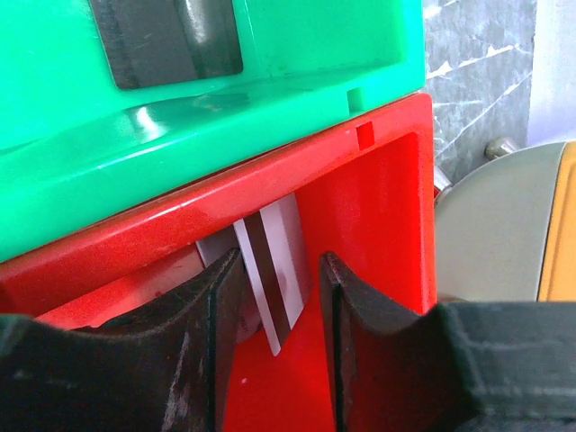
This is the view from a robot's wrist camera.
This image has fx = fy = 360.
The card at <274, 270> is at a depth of 7 inches.
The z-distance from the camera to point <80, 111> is 5 inches.
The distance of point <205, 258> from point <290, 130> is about 4 inches.
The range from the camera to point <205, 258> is 6 inches.
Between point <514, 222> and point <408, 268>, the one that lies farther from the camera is point <514, 222>.
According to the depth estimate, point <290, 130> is 3 inches from the camera.
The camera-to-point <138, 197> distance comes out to 3 inches.
